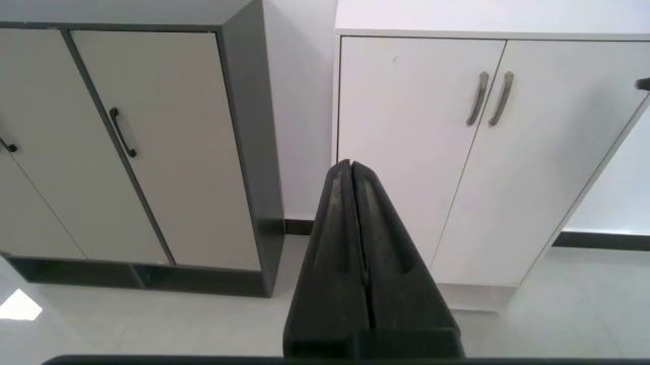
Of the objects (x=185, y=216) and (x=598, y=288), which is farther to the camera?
(x=598, y=288)

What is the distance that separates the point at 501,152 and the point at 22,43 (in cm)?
80.2

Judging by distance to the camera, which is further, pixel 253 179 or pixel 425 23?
pixel 253 179

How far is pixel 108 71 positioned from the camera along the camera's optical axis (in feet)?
1.82

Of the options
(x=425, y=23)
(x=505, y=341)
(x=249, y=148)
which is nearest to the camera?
(x=425, y=23)

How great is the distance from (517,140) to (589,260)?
29.63 inches

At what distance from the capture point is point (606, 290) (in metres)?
0.98

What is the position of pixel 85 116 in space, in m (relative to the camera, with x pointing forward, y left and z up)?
(0.614, 0.424, 0.127)

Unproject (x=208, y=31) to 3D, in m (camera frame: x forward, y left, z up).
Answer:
(0.503, 0.166, 0.229)

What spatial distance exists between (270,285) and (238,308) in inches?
4.49

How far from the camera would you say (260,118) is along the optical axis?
2.443ft

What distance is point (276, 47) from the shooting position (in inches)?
30.24

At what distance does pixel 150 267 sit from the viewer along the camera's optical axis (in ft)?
3.15

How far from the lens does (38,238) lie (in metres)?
0.87

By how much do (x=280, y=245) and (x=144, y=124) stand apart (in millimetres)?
588

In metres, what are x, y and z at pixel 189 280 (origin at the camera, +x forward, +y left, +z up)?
(0.960, 0.372, -0.265)

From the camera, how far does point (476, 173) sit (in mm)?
627

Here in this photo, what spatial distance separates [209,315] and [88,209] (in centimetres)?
40.9

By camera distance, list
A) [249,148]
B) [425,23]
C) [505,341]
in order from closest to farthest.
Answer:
[425,23]
[249,148]
[505,341]

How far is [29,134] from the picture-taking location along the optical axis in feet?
2.15

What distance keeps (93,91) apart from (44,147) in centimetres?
20.1

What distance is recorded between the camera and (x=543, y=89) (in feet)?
1.69
